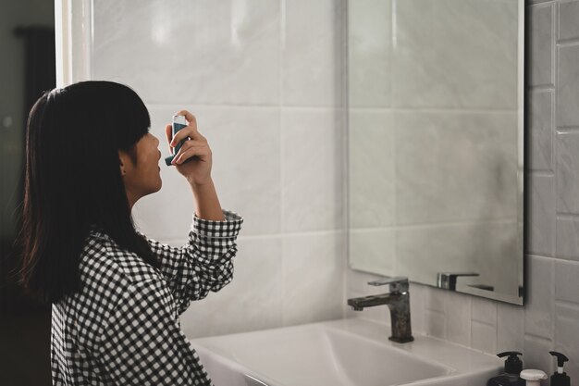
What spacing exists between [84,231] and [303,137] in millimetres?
893

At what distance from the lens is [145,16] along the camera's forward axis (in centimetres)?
161

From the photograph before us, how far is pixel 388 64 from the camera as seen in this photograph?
175 cm

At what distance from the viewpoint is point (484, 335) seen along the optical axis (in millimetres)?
1480

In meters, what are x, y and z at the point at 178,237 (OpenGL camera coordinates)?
(-0.27, -0.11, -1.67)

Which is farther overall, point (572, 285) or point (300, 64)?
point (300, 64)

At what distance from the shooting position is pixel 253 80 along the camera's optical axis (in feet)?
5.73

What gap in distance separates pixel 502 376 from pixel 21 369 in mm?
1044

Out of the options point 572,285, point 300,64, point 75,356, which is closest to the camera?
point 75,356

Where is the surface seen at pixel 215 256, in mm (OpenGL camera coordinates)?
(-137, -119, -1302)

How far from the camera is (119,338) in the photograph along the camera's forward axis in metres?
0.96

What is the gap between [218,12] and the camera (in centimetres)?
170

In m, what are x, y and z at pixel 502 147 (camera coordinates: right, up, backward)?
(0.43, 0.09, -1.41)

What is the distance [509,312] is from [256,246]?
0.65 metres

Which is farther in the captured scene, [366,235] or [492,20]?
[366,235]

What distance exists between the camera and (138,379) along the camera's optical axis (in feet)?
3.19

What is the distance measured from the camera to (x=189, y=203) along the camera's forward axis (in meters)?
1.68

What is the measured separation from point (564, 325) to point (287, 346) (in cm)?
67

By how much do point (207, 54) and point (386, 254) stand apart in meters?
0.67

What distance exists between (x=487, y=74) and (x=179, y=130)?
2.13ft

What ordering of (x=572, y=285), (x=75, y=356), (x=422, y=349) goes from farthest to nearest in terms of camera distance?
(x=422, y=349)
(x=572, y=285)
(x=75, y=356)

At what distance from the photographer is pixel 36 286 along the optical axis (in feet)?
3.34

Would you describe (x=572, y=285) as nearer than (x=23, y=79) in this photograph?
Yes
